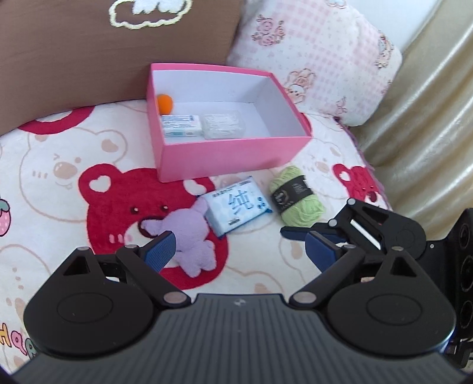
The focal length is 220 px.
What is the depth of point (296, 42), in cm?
44.3
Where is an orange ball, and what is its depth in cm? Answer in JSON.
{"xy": [165, 103], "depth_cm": 41.9}
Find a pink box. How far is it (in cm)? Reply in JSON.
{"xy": [189, 155], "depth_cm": 32.3}
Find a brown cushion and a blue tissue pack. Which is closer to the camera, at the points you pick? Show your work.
Brown cushion: pixel (73, 69), depth ≈ 28.6 cm
Blue tissue pack: pixel (235, 204), depth ≈ 38.7 cm
Comparison: 28.6 < 38.7
Closer: brown cushion
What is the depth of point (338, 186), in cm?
53.3
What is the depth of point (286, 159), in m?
0.466
